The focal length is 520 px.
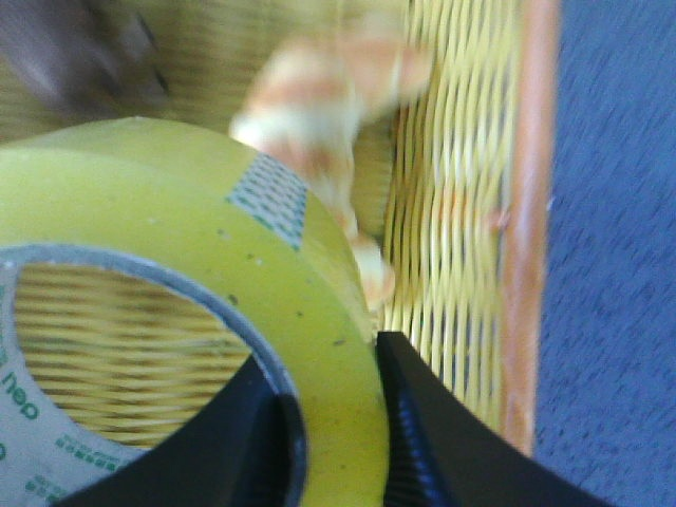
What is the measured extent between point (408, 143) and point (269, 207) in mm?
160

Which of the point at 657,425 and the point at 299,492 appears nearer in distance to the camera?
the point at 299,492

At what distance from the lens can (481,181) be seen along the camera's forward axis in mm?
198

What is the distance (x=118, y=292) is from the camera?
22.7 centimetres

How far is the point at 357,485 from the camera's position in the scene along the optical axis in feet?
0.293

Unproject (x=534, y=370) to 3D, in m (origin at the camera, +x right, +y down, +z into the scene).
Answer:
(0.070, 0.045, 0.183)

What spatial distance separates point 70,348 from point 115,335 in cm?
1.9

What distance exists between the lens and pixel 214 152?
0.098m

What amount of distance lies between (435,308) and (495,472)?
152 mm

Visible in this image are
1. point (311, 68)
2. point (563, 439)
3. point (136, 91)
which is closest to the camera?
point (311, 68)

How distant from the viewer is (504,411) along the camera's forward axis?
0.185 metres

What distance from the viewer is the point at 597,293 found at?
25.6 centimetres

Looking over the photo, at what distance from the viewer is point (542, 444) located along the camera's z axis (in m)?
0.252

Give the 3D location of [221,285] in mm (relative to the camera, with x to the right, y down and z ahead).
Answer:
(-16, 6, 76)

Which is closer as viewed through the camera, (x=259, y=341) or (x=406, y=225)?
(x=259, y=341)

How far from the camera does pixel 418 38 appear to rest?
219 mm

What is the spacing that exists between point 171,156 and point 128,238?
0.63 inches

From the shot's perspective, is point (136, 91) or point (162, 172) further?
point (136, 91)

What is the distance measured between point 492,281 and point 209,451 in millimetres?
145

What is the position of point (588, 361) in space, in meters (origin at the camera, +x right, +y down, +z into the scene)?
(0.124, 0.059, 0.256)

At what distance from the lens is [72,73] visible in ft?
0.667

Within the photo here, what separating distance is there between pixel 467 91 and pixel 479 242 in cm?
6.0

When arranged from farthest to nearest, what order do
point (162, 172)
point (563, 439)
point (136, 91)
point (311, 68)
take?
point (563, 439), point (136, 91), point (311, 68), point (162, 172)
